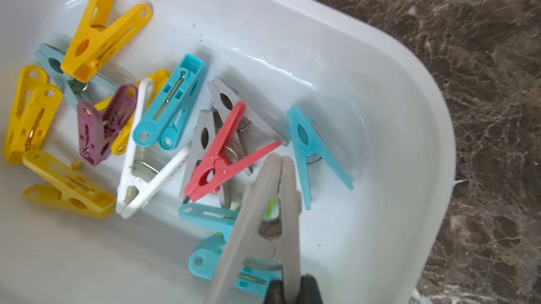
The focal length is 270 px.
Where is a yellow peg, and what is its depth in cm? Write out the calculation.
Pixel: (31, 117)
Endpoints: (25, 150), (44, 71)
Size in the image = sqrt((44 - 25)**2 + (150 - 71)**2) = 81 px
Actual size ~ 4.7 cm
Distance from the camera = focal length * actual size / size in the image = 270 * 4.7 / 81 = 15.7 cm
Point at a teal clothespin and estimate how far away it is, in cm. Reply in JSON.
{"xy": [310, 147], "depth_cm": 15.0}
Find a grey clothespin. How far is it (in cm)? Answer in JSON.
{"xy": [205, 132], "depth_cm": 15.5}
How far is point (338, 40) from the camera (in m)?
0.105
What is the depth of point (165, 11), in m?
0.160
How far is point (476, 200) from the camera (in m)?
0.160
